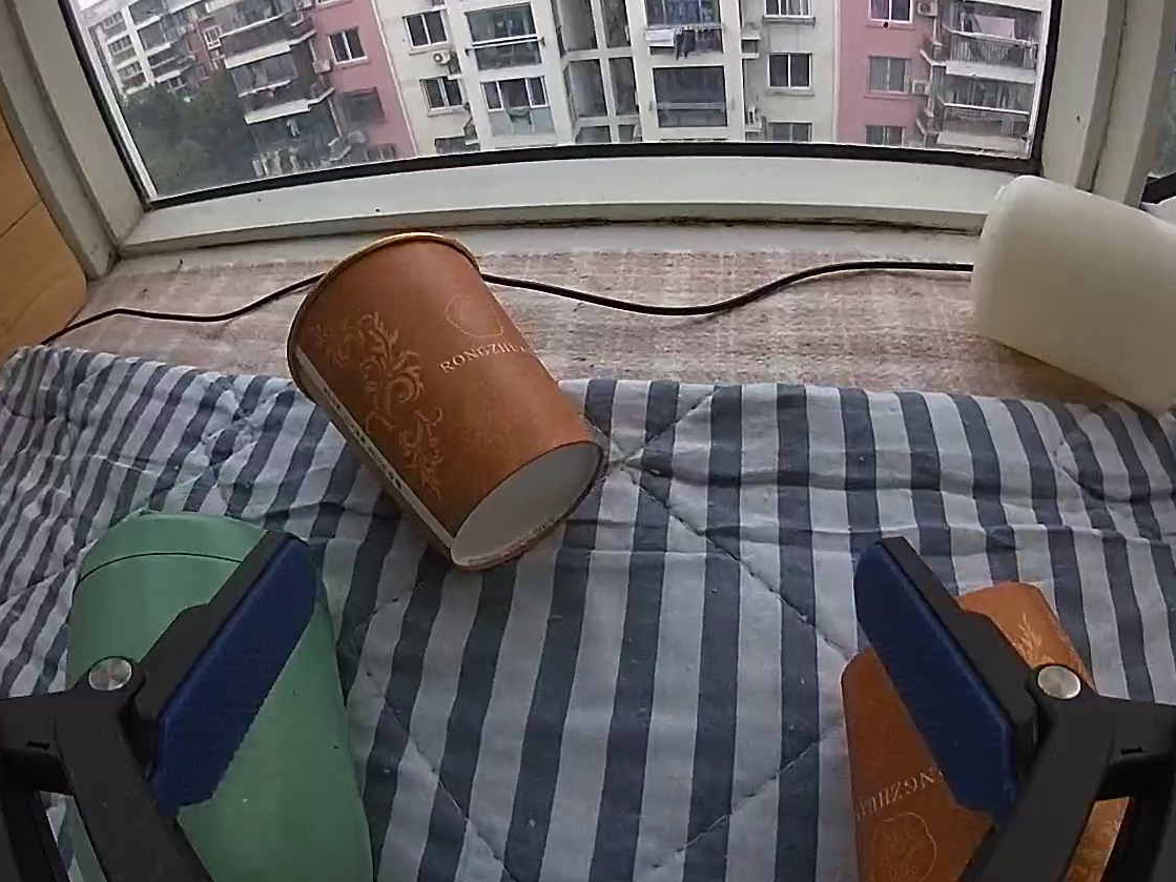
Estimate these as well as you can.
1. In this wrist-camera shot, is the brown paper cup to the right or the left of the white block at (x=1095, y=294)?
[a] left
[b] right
[a] left
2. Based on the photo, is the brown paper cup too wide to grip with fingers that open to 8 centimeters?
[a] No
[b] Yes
[a] No
